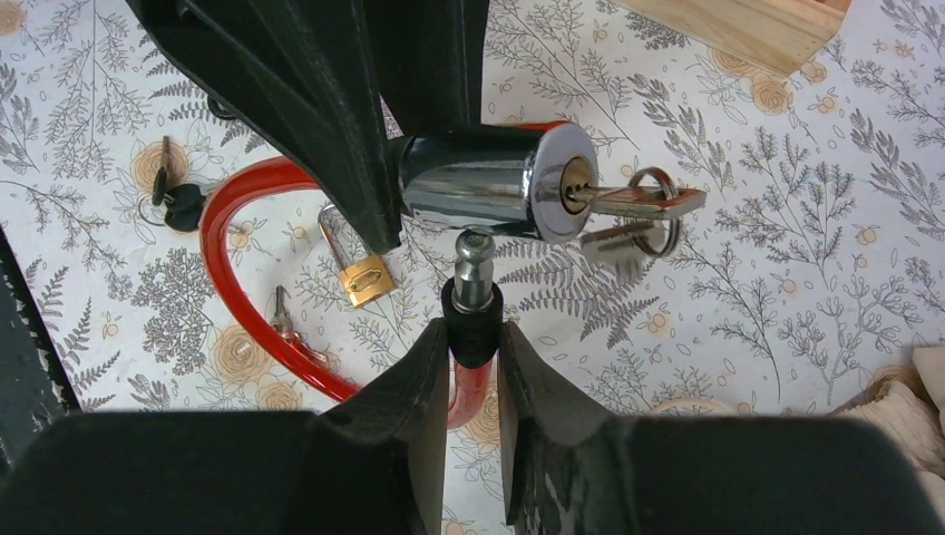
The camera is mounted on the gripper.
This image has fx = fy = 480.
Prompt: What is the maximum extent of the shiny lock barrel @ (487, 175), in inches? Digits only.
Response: 1.7

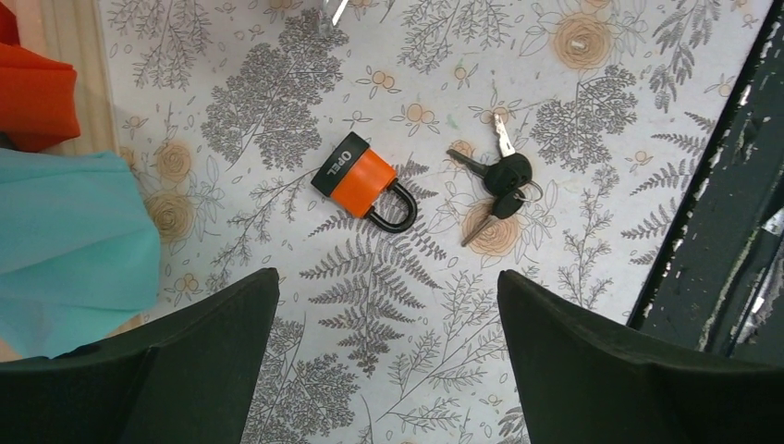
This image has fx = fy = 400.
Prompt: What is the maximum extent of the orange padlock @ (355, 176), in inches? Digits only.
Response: 2.8

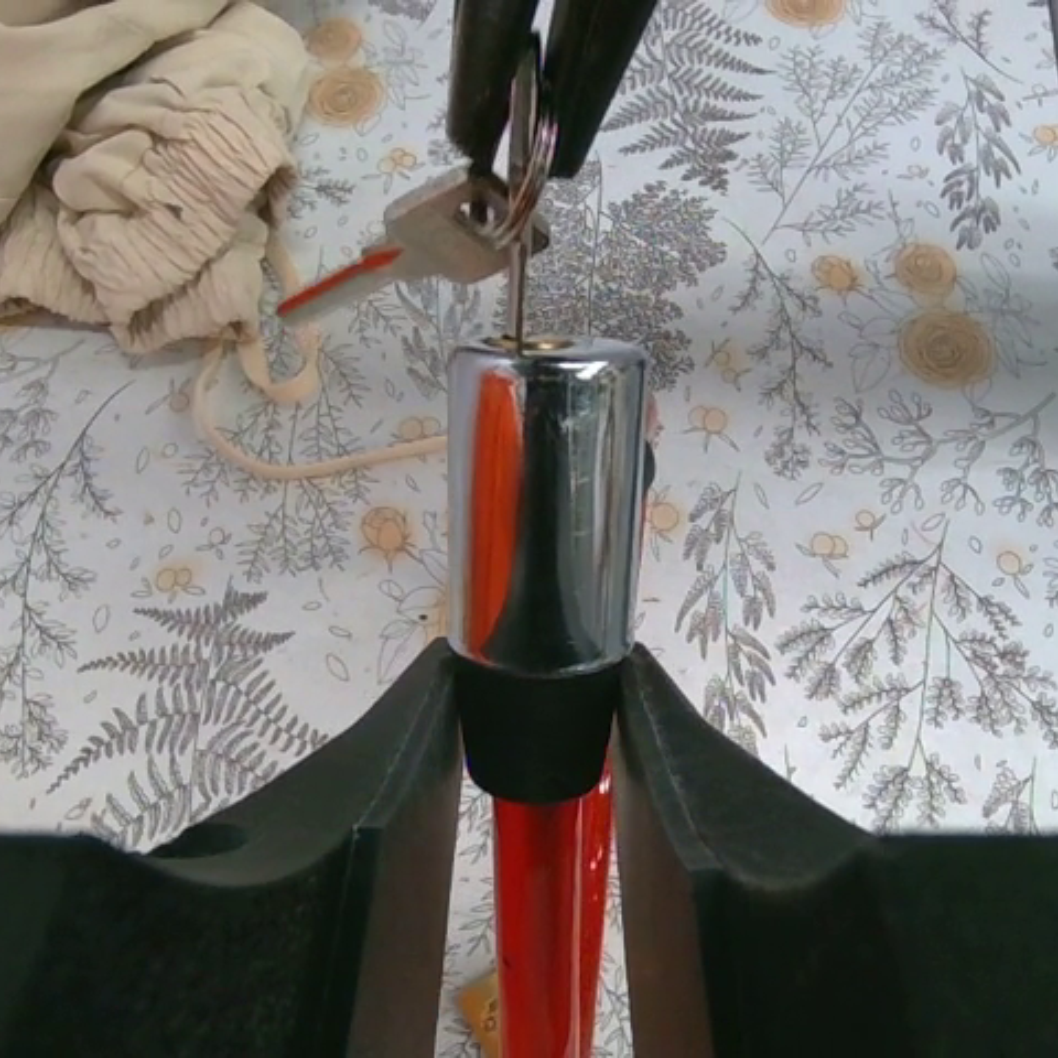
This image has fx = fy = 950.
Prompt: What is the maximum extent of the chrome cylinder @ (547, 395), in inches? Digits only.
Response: 1.6

